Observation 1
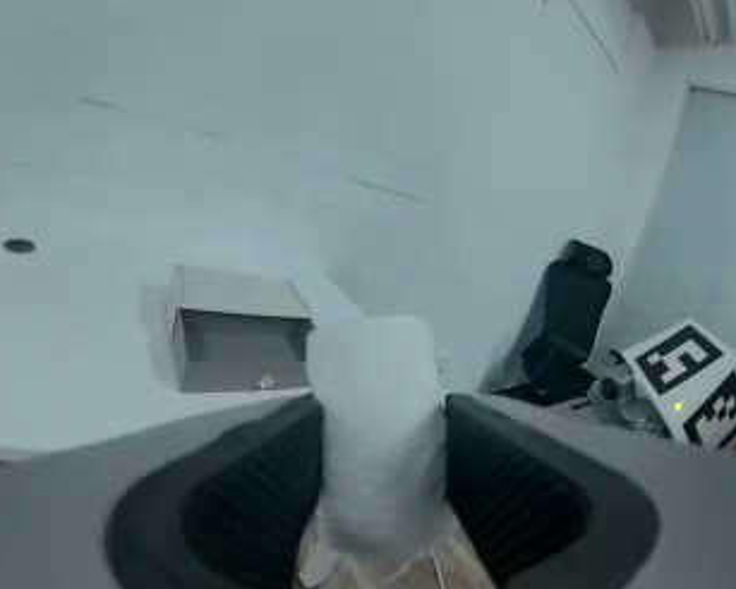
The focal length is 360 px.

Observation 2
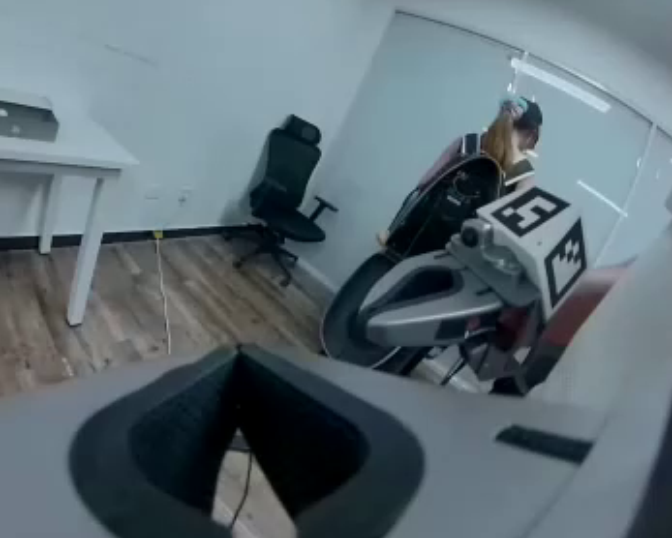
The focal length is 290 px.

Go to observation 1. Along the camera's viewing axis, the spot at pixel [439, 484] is 10.1 cm out.
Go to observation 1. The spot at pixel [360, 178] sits 103.7 cm from the camera.
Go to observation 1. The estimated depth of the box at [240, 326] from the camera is 62.5 cm.
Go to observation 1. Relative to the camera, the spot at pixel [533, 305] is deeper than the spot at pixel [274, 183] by 115.8 cm.
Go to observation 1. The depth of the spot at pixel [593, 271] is 198.4 cm.
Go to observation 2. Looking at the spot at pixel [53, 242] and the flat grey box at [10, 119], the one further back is the spot at pixel [53, 242].
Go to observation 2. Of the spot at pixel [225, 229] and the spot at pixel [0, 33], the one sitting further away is the spot at pixel [225, 229].
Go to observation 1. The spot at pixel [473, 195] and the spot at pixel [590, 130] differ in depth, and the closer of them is the spot at pixel [473, 195].
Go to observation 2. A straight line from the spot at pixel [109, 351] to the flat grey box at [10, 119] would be 93.1 cm long.
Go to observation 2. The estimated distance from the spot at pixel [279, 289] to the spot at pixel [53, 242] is 154.5 cm.
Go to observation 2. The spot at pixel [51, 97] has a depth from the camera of 64.2 cm.
